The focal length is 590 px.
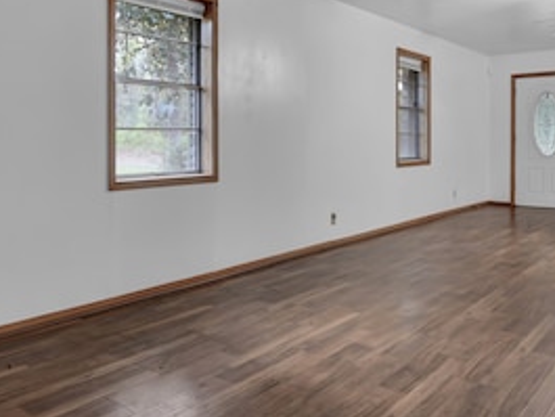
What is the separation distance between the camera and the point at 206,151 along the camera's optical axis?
14.8 ft

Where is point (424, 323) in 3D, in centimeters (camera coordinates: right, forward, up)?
(86, 370, -68)

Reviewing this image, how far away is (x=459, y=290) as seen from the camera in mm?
4502

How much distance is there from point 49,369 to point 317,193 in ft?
11.3

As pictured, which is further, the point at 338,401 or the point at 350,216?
the point at 350,216

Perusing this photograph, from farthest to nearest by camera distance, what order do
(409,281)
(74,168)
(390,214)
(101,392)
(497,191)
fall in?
(497,191) > (390,214) > (409,281) > (74,168) > (101,392)

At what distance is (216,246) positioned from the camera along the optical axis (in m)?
4.64

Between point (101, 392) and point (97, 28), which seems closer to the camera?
point (101, 392)

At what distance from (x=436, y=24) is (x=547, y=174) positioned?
3.50 meters

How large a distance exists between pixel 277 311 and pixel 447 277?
5.50 feet

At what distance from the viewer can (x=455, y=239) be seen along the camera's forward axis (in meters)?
6.64

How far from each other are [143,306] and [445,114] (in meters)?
5.85

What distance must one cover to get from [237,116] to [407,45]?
3470 millimetres

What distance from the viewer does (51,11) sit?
132 inches

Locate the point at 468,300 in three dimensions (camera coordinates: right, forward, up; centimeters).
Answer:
(128, 422, -61)

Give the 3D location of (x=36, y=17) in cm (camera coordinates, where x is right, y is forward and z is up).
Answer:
(-141, 327, 112)

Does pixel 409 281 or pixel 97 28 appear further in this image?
pixel 409 281

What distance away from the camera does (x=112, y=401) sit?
2.54 m

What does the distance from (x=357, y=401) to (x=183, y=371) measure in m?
0.83

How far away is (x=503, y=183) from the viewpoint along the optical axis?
974 cm

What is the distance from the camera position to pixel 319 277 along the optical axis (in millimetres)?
4817

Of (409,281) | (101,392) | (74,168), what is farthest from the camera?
(409,281)

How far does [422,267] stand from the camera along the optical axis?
527 centimetres
